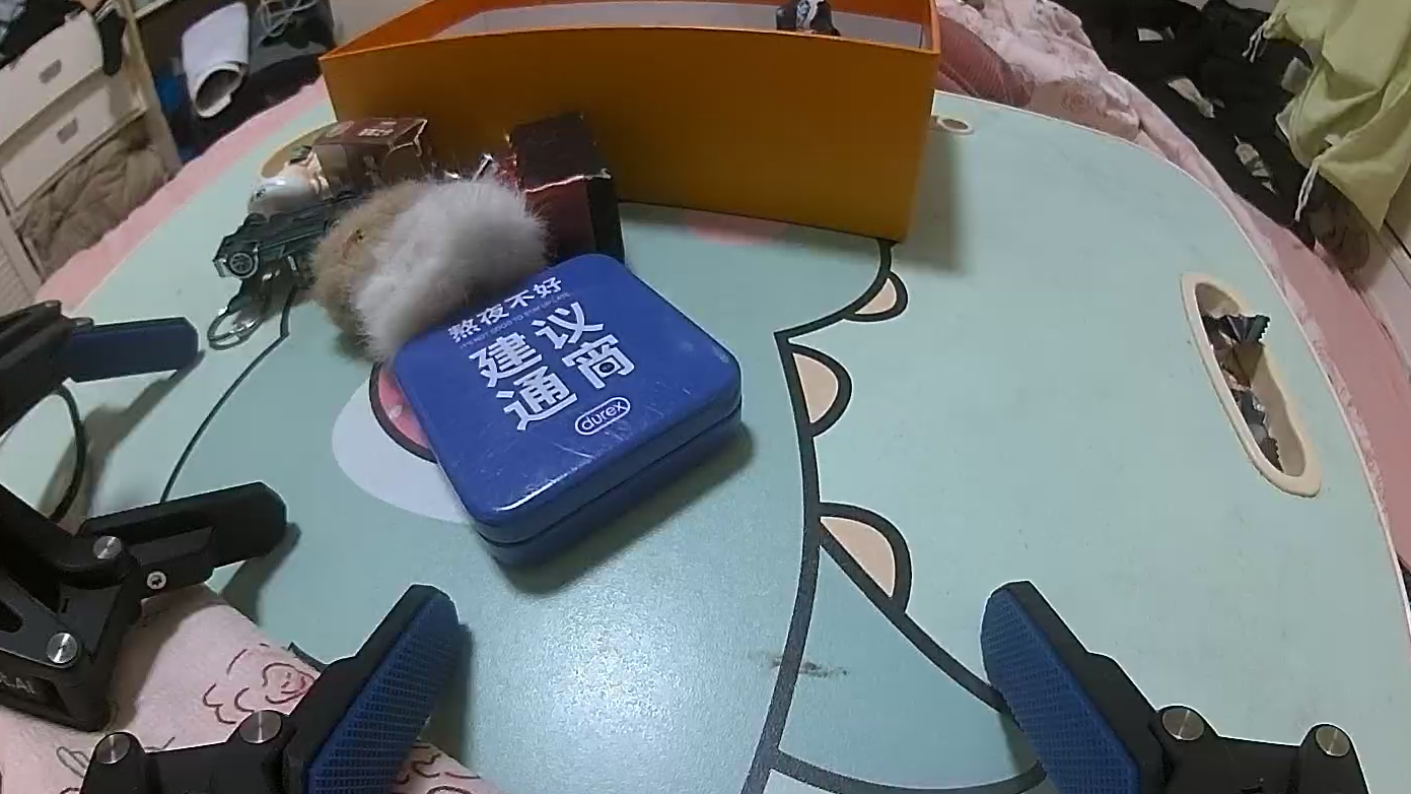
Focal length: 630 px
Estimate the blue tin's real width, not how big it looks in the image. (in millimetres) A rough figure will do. approx. 61 mm
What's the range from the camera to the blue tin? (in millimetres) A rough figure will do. approx. 122 mm
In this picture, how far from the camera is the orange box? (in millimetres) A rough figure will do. approx. 180 mm
